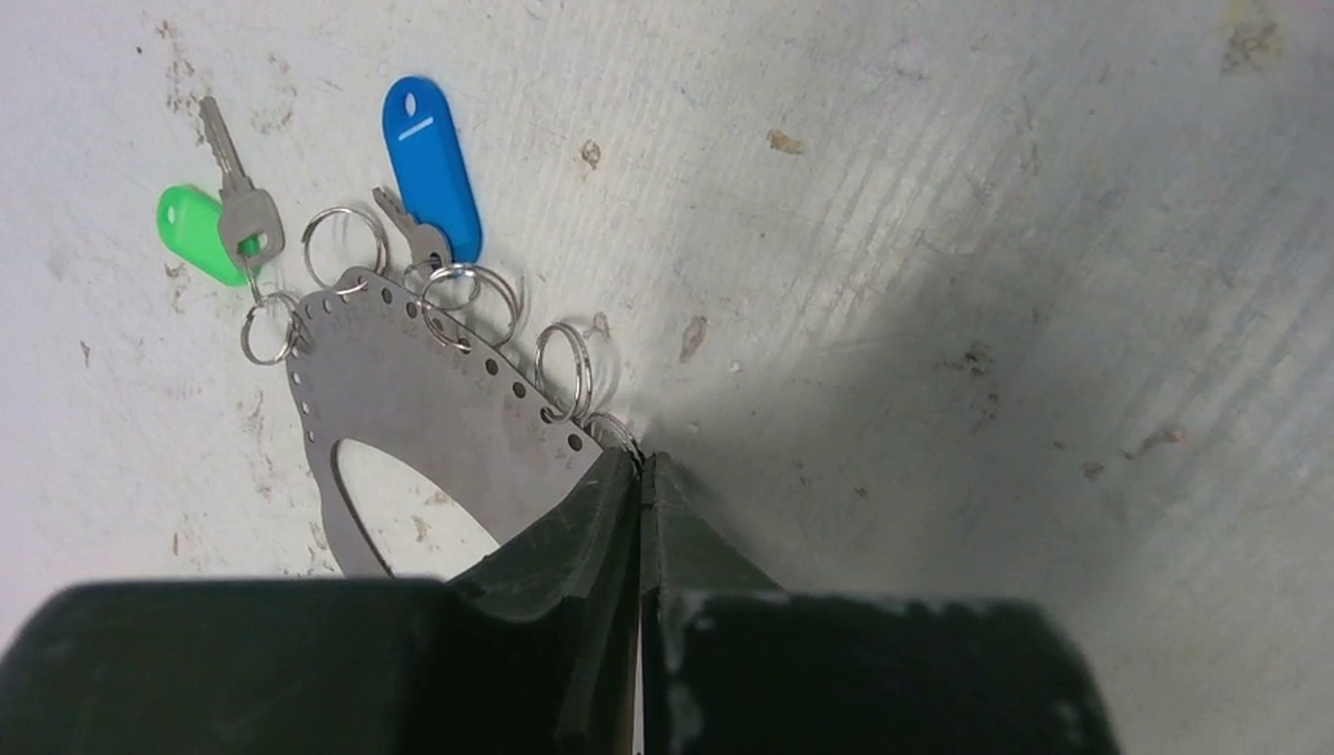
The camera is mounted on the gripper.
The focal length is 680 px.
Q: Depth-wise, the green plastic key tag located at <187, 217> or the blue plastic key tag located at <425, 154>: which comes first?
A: The blue plastic key tag.
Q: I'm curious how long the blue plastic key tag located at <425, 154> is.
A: Roughly 4.5 cm.
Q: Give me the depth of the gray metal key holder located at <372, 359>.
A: Roughly 19.3 cm.
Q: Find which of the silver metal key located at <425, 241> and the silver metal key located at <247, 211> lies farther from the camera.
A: The silver metal key located at <247, 211>.
